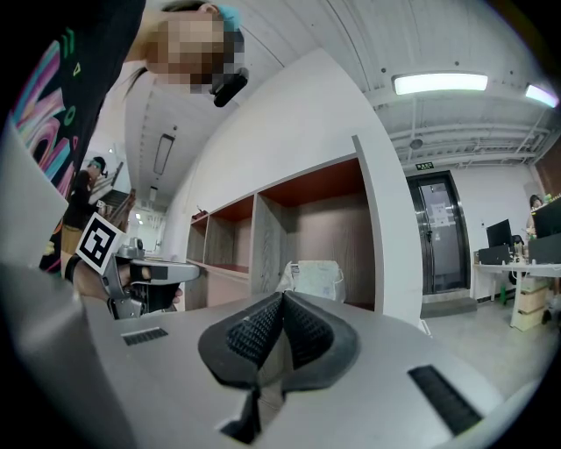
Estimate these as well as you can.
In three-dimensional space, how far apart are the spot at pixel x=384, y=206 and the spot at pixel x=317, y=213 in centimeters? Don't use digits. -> Seventeen centimetres.
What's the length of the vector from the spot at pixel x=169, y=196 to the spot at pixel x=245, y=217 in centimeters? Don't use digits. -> Four hundred forty-seven centimetres.
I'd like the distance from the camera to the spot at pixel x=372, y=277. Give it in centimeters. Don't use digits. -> Twenty-five centimetres.
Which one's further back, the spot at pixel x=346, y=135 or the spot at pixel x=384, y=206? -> The spot at pixel x=346, y=135.
